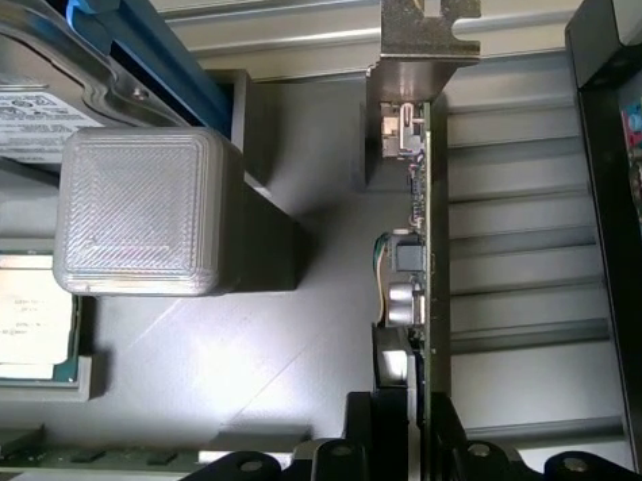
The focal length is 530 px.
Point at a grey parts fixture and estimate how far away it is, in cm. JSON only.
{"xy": [266, 378], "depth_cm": 21.5}
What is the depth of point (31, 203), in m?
0.229
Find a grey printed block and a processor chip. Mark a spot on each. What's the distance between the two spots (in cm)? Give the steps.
Grey printed block: at (145, 210), depth ~ 8.4 cm
Processor chip: at (19, 318), depth ~ 20.7 cm
Gap in the image plane ~ 10.8 cm
Depth gap = 20.7 - 8.4 = 12.3 cm
Total distance = sqrt(gap in the image plane**2 + depth gap**2) = sqrt(10.8**2 + 12.3**2) = 16.4 cm
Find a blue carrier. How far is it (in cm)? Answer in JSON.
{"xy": [130, 12], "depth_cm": 12.0}
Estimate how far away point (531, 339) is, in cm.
21.9
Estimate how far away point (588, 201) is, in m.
0.225
